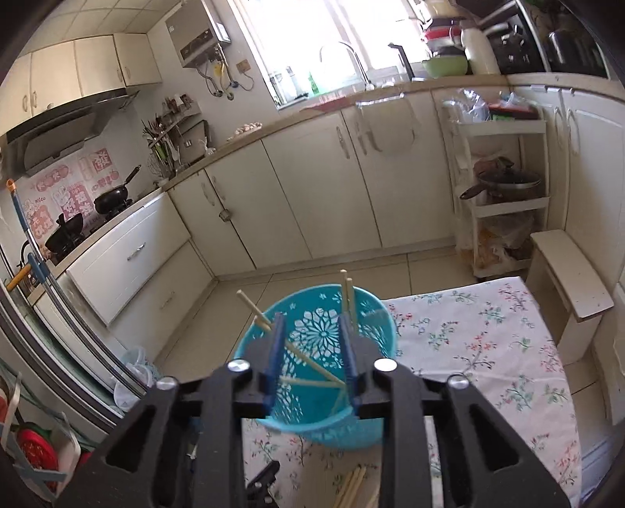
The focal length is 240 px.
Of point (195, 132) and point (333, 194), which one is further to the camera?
point (195, 132)

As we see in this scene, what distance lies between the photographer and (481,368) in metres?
0.222

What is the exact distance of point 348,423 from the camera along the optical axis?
0.127 m

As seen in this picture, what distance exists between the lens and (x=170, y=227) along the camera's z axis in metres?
1.229

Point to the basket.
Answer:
[316, 375]

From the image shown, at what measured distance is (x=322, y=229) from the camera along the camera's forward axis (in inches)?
45.74

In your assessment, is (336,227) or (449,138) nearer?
(449,138)

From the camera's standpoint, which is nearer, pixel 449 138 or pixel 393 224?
pixel 449 138

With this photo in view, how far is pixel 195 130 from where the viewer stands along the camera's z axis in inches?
55.91

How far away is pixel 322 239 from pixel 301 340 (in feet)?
3.233

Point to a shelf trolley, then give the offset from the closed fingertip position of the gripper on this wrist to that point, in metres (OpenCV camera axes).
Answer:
(504, 195), offset (0.642, -0.260, 0.463)

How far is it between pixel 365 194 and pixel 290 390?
91.6 cm

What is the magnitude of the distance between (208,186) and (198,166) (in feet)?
0.417

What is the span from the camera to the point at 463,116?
509 mm

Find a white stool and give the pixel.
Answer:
(570, 281)

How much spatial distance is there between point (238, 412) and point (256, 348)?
3.3 cm

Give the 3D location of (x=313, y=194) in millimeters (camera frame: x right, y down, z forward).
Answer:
(4, -306, 1057)

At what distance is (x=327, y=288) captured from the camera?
22.3cm

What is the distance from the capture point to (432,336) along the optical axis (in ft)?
0.967

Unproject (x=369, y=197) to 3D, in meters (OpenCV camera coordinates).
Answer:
(0.248, -0.279, 0.999)
